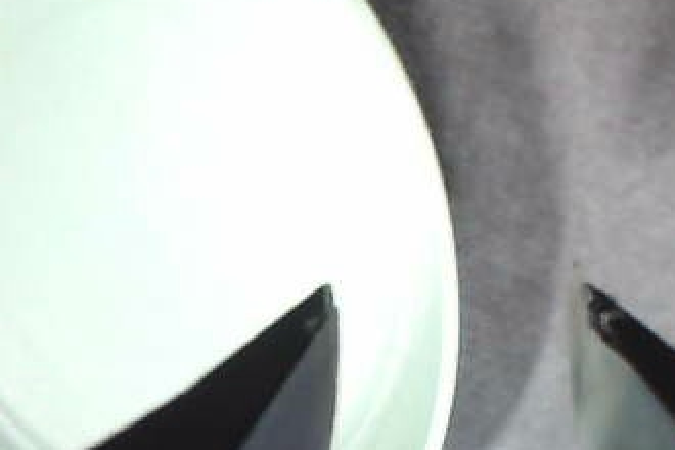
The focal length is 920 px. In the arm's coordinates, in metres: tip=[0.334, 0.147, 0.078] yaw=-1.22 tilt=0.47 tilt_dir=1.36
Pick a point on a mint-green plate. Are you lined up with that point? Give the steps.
Mint-green plate: pixel (107, 113)
Spot straight below the gripper: (595, 239)
Gap right in the picture ≈ -0.112 m
Gap up in the picture ≈ 0.021 m
Picture right, in the arm's axes = (cos(yaw), sin(yaw)) = (cos(-1.22), sin(-1.22)) = (0.344, -0.939)
Picture up, in the arm's axes = (-sin(yaw), cos(yaw)) = (0.939, 0.344)
Move = gap right × picture right + gap up × picture up = -0.112 × (0.344, -0.939) + 0.021 × (0.939, 0.344) = (-0.019, 0.112) m
Goal = tip + move = (0.334, 0.147) + (-0.019, 0.112) = (0.315, 0.259) m
Length of the move = √((-0.019)² + 0.112²) = 0.114 m
Lined up (within 0.02 m)? 0.114 ≥ 0.02, so no
